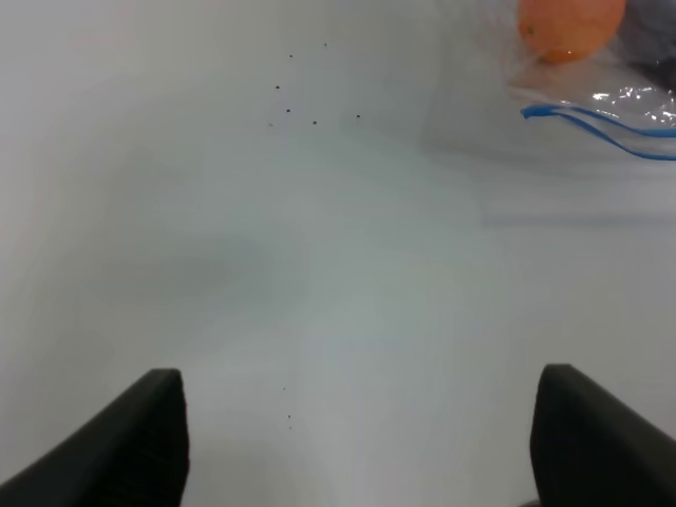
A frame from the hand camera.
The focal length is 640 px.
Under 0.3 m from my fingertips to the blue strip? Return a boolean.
false
